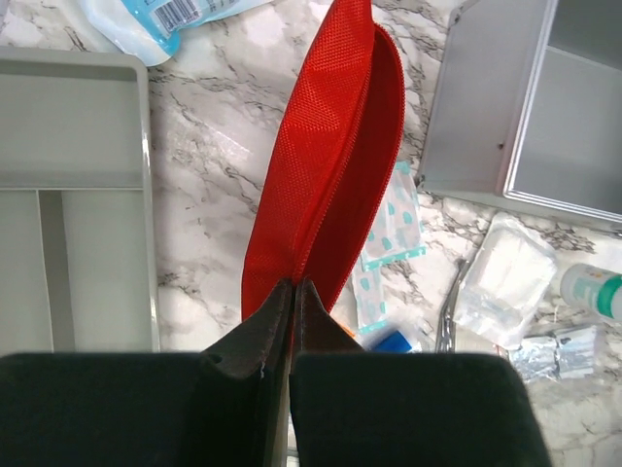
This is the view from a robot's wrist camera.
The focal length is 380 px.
In this photo, of the point at x=87, y=376 and the point at x=125, y=58, the one closer to the camera is the point at x=87, y=376.
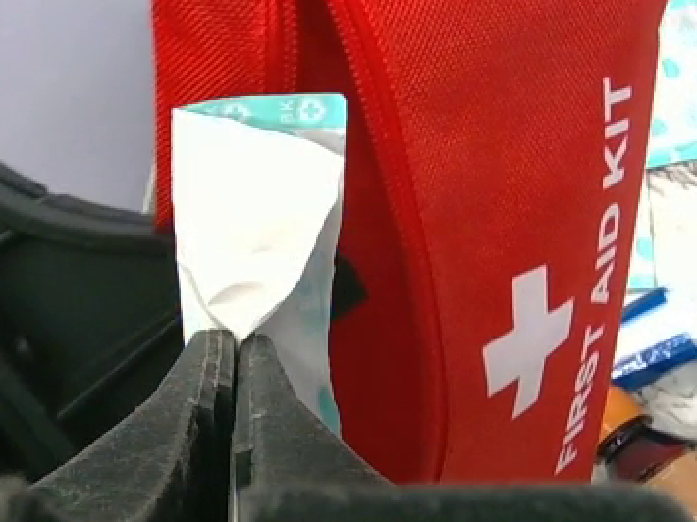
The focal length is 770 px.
In this photo, of the point at x=509, y=234 and the point at x=63, y=30, the one closer to the camera is the point at x=509, y=234.
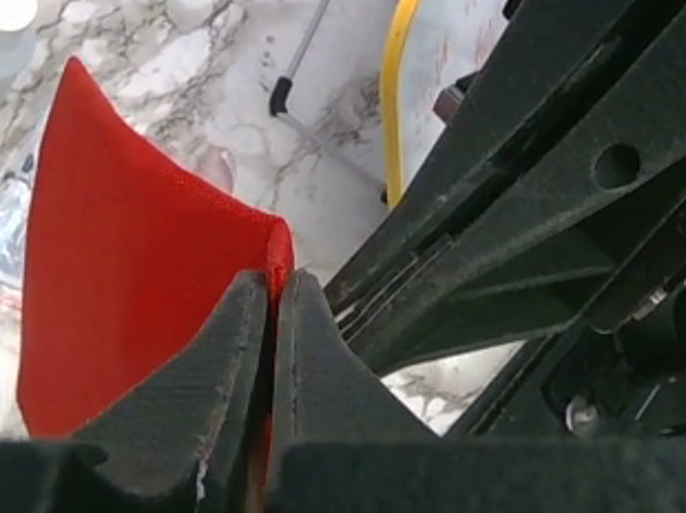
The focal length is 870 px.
In this photo, of the point at x=395, y=346 and the point at x=346, y=191, the one closer to the camera is the point at x=395, y=346.
